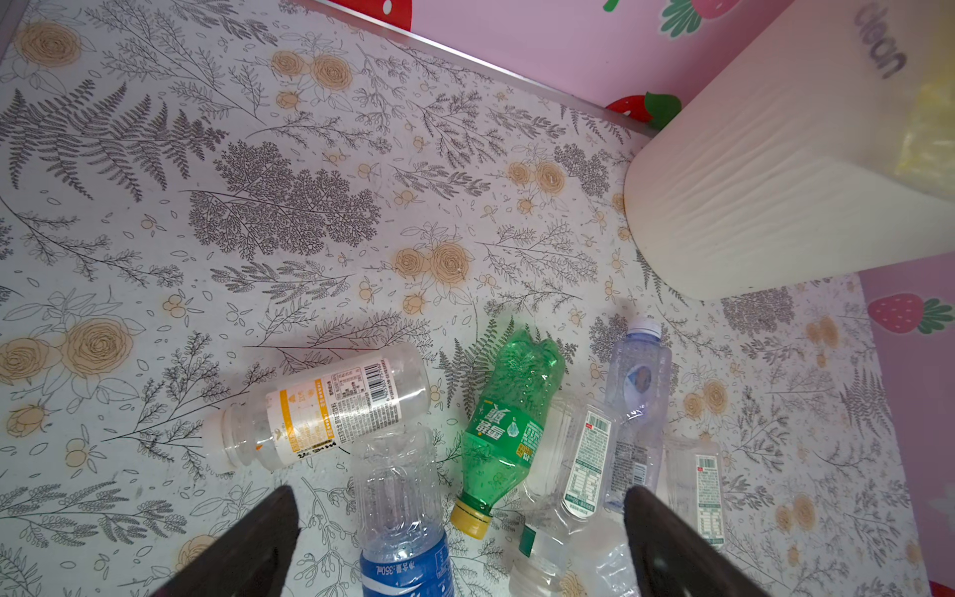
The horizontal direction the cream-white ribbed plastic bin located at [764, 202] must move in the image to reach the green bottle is left.
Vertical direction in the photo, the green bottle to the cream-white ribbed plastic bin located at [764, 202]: up.
